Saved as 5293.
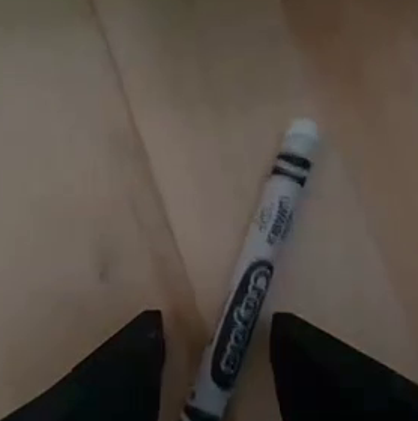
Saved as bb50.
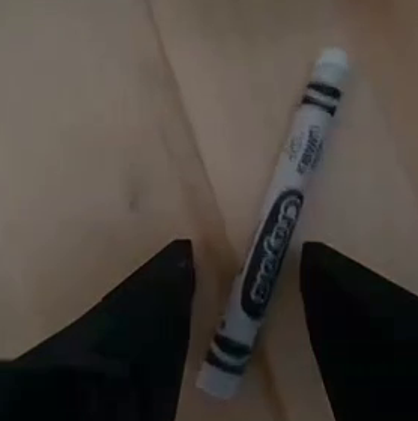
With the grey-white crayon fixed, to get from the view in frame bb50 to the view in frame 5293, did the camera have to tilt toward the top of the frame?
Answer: yes
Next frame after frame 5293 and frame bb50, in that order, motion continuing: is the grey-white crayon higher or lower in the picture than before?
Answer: higher
